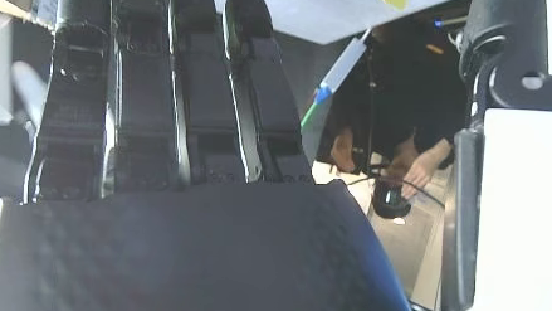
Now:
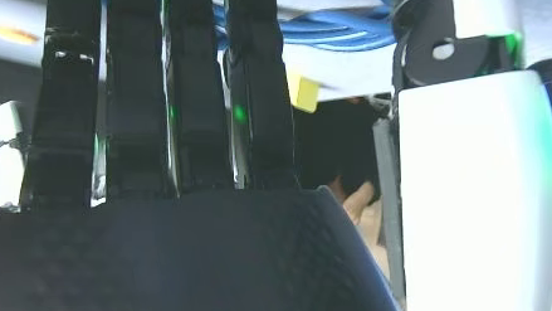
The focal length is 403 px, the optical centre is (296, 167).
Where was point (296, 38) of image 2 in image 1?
out of view
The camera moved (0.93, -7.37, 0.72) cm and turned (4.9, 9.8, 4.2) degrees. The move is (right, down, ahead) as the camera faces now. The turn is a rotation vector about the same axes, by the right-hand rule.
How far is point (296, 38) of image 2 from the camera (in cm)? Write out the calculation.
In image 1: out of view, so can't triangulate
Depth by eye ≈ 21.8 cm
